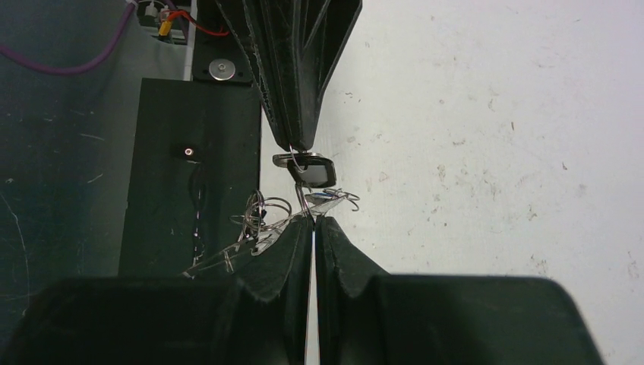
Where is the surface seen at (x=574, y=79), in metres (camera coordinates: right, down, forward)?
(0.395, -0.159, 0.505)

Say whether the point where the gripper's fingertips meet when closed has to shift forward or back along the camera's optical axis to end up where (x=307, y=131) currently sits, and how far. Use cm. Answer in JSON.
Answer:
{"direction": "back", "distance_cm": 1.9}

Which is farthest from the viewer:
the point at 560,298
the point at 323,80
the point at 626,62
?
the point at 626,62

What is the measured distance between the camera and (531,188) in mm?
437

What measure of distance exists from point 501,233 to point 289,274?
0.406m

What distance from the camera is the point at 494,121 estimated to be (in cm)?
45.3

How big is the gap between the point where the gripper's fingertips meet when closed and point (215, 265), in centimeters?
22.3

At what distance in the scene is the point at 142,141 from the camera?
351mm

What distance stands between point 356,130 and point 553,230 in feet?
0.951

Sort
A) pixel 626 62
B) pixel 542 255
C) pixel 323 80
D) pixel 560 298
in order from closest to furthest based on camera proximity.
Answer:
pixel 560 298
pixel 323 80
pixel 542 255
pixel 626 62

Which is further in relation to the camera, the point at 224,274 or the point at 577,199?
the point at 577,199

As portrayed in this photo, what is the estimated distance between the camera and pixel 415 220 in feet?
1.287

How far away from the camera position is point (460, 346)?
30mm

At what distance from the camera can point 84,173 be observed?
33.4 cm

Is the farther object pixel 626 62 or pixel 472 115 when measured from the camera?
pixel 626 62

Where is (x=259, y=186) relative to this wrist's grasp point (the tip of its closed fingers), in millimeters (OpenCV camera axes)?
(-64, -13, 217)

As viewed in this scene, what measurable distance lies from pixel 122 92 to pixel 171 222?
15.8 centimetres

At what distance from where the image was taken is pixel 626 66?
1.755ft

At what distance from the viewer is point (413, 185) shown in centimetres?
40.4

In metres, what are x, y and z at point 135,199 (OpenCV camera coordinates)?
(-0.188, 0.018, 0.335)

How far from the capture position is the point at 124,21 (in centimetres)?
37.9

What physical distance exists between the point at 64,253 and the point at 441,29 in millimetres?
539

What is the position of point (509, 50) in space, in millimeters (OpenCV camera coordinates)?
(286, -198, 493)

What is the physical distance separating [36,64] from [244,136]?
0.235 meters

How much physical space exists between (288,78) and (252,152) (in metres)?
0.263

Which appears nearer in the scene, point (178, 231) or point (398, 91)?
point (178, 231)

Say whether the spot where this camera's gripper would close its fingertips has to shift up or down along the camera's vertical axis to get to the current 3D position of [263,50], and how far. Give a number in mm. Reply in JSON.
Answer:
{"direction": "up", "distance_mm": 65}
